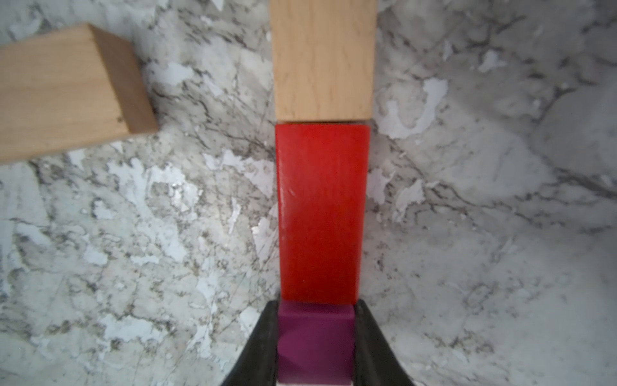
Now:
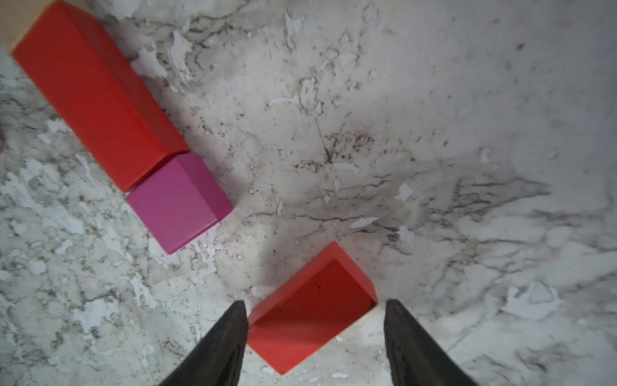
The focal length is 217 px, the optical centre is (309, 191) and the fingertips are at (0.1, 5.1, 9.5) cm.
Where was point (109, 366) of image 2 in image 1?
[106, 377]
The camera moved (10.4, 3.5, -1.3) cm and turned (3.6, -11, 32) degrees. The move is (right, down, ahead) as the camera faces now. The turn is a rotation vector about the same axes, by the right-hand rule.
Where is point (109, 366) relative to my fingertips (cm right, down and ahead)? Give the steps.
Match in image 1: (106, 377)
Lens distortion: small
Corrected for the turn = (106, 377) rotated by (-3.6, 11, -32) degrees = (281, 448)
Shift in x = 281 − 109 = 172 px
Pixels from centre = 281 − 309 = -28 px
Depth = (focal length × move right − pixels from centre × move ahead) / shift = (217 × 10.4 − (-28) × (-1.3)) / 172 = (2256.8 − 36.4) / 172 = 2220.4 / 172 = 12.9 cm
Right of the camera ≈ -12.0 cm
Down from the camera ≈ 9.8 cm
Offset = (right, down, depth) − fingertips = (-12.0, 9.8, 12.9) − (0.1, 5.1, 9.5) = (-12.1, 4.7, 3.4) cm
Between the fingers? no
